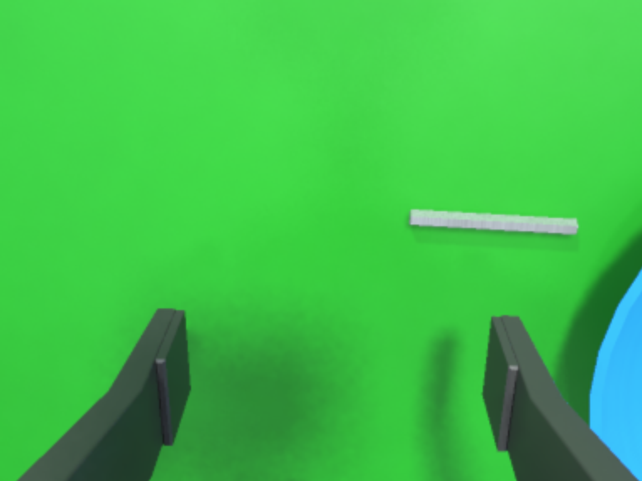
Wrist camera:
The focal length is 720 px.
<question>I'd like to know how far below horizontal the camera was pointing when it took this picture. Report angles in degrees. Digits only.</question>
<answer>65</answer>
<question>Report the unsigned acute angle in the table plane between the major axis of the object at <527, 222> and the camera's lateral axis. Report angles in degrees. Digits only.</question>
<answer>2</answer>
